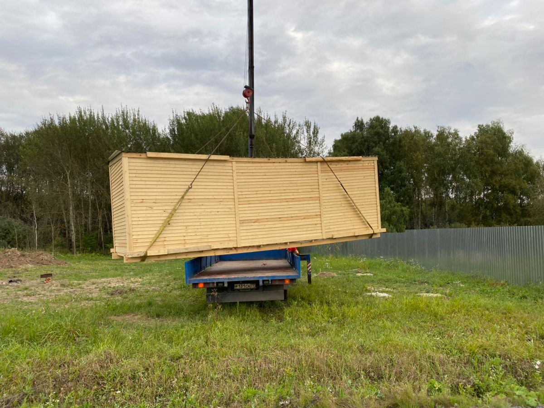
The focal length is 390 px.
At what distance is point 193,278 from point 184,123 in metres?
21.9

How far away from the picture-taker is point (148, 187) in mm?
6863

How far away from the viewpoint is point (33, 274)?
15.9 meters

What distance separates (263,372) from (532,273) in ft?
30.0

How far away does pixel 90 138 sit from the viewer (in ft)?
85.8

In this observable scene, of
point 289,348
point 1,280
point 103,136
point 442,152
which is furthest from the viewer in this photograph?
point 442,152

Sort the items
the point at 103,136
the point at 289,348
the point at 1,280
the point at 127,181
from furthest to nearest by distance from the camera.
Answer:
the point at 103,136 > the point at 1,280 > the point at 127,181 > the point at 289,348

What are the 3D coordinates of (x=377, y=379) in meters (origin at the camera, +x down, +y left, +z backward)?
(1.92, -1.15, -4.22)

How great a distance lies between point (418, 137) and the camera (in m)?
38.0

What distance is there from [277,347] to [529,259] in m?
8.65

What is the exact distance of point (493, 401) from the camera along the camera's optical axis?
3.64 m

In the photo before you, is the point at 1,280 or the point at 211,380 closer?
the point at 211,380

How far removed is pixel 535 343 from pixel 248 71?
936cm

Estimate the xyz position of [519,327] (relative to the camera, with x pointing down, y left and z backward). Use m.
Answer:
(1.92, -3.84, -6.00)

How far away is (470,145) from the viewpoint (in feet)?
117

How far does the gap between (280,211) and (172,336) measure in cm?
331

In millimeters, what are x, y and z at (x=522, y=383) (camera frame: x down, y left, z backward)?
(1944, -2714, -4176)

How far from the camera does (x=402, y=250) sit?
17.4 meters

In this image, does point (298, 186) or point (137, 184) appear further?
point (298, 186)

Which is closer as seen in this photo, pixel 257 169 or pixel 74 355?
pixel 74 355

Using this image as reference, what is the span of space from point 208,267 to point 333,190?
3.62 meters

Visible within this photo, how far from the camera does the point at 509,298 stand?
892 cm

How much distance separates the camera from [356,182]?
848cm
